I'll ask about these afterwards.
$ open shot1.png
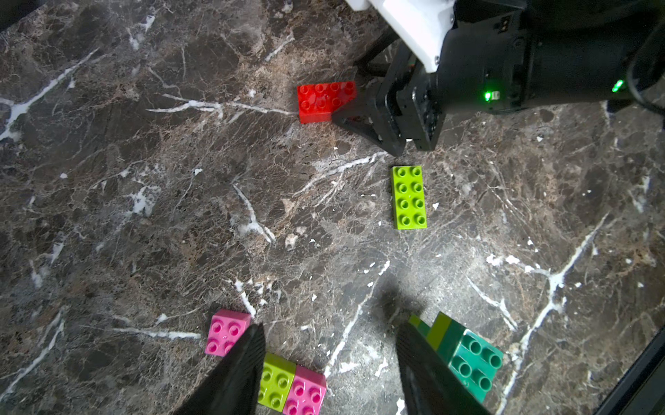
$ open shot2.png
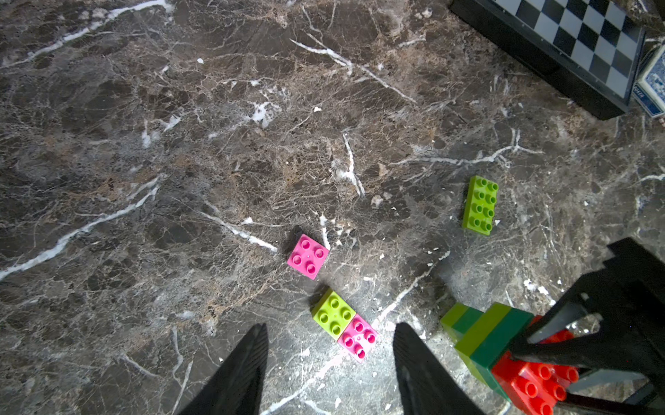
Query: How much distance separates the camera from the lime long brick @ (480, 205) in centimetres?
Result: 27.9 centimeters.
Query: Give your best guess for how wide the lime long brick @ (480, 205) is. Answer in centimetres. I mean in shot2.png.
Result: 3.8 centimeters.
